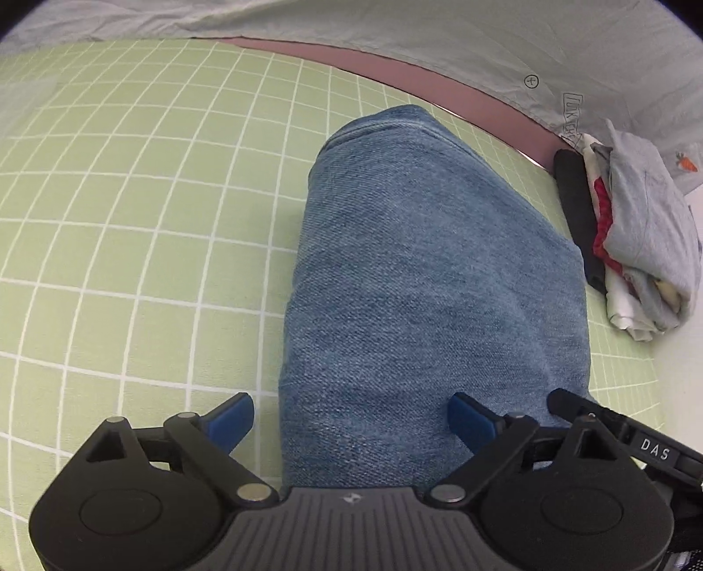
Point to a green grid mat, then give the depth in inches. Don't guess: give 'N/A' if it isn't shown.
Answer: [131, 219], 6.3 in
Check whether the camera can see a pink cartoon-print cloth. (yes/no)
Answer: No
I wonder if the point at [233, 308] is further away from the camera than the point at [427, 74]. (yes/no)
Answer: No
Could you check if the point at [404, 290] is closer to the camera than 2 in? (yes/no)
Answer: No
